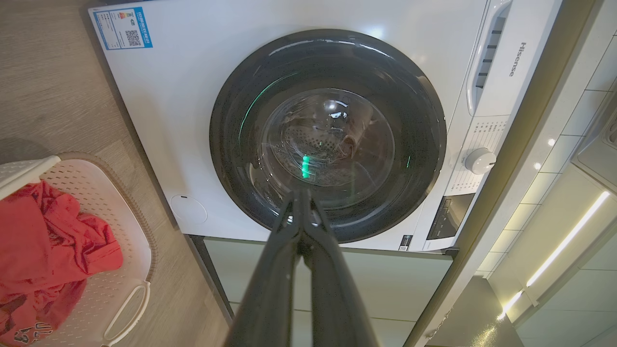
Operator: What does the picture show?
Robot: A sideways view of a white front-loading washing machine with a round dark-rimmed door, beside a light-colored basket of red fabric, with a dark gripper in front.
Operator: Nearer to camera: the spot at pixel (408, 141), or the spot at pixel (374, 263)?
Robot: spot at pixel (408, 141)
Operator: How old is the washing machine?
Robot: I can't tell its age from the photo.
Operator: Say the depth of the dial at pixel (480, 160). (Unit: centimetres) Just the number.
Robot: 46
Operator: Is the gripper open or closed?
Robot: The gripper looks closed, with its finger tips together or nearly so.
